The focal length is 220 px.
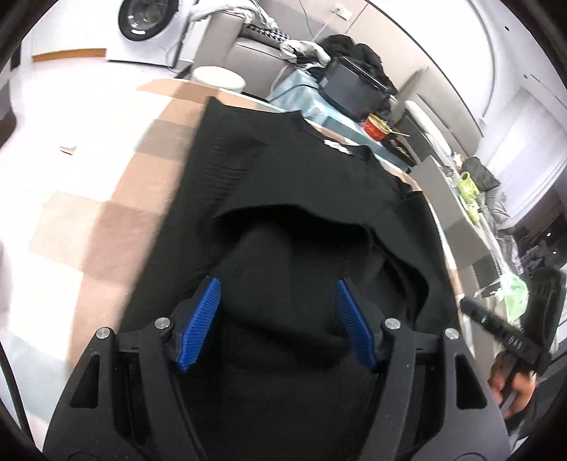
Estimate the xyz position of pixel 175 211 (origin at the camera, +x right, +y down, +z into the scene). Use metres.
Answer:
(-0.091, -0.011, 0.178)

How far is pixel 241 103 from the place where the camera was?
1.044ft

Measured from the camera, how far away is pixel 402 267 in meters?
0.236

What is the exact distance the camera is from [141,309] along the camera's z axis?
121 millimetres

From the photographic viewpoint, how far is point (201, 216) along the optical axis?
0.614ft

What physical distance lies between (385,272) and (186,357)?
242 millimetres

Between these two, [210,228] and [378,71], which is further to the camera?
[378,71]

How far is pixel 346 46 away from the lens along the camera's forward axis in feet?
4.791

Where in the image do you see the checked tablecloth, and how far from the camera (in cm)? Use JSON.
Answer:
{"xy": [106, 220], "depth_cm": 14.0}

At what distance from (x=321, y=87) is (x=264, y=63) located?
54.7 cm

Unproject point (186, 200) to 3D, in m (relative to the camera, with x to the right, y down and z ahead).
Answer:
(-0.086, -0.022, 0.190)

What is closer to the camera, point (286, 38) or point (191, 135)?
point (191, 135)

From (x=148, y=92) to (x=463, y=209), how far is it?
98.4 centimetres

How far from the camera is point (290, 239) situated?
0.196 meters

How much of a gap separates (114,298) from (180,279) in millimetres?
55

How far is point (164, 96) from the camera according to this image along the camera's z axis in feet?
0.815

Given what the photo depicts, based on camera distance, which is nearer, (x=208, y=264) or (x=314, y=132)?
(x=208, y=264)

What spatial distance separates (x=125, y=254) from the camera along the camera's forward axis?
136mm
